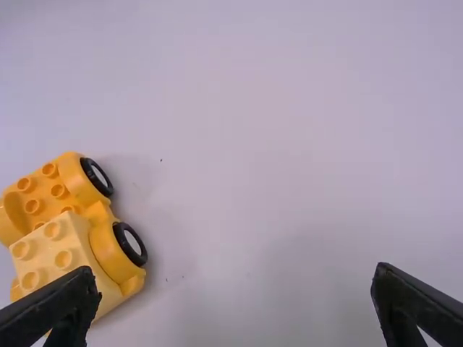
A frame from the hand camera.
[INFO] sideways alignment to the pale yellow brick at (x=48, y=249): left 0.087 metres
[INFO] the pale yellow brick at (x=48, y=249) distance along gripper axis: 0.033 metres
